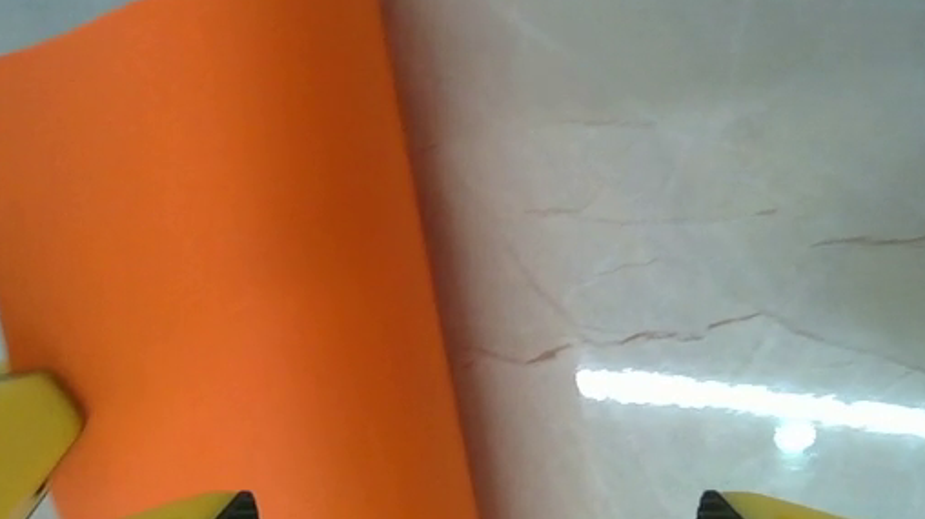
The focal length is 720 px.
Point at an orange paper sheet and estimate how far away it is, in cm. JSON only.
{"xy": [186, 173], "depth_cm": 12.7}
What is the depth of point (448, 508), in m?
0.152
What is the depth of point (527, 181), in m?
0.139
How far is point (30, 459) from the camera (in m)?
0.141
